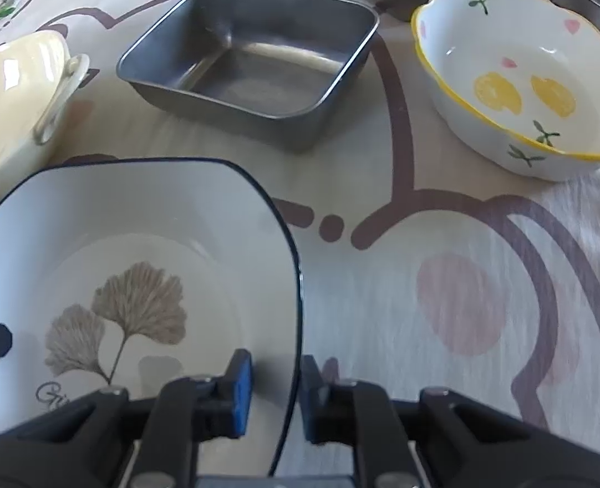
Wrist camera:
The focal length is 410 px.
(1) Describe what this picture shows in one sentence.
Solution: A black gripper straddles the dark rim of a white dish with a brown leaf design, on a patterned cloth with a metal pan, a cream dish and a yellow-rimmed bowl nearby.
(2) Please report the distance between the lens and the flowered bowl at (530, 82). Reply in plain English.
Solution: The flowered bowl at (530, 82) appears at a camera distance of 22cm.
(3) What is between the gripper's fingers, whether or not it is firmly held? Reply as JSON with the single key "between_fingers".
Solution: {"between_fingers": "rim of a white dish"}
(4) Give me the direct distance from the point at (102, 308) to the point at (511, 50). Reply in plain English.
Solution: From the point at (102, 308) to the point at (511, 50) it is 30cm.
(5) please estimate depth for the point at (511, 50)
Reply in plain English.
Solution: The point at (511, 50) is at a depth of 23cm.
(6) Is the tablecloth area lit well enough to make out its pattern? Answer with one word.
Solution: Yes
